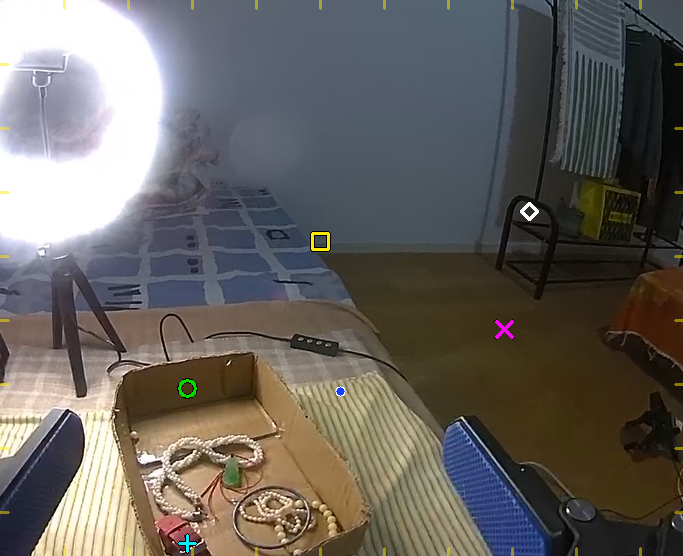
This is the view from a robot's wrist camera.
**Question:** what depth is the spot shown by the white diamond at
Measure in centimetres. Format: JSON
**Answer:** {"answer_cm": 211}

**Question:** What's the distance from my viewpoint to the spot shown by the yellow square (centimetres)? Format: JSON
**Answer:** {"answer_cm": 199}

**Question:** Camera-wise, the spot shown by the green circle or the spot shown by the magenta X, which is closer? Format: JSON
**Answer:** {"answer": "spot shown by the green circle"}

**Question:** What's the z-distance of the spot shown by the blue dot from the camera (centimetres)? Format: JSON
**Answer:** {"answer_cm": 54}

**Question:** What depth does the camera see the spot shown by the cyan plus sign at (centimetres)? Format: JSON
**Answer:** {"answer_cm": 25}

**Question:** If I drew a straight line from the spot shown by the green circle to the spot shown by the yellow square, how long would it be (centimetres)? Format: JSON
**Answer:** {"answer_cm": 155}

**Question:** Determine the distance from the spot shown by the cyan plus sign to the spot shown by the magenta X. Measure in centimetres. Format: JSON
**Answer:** {"answer_cm": 144}

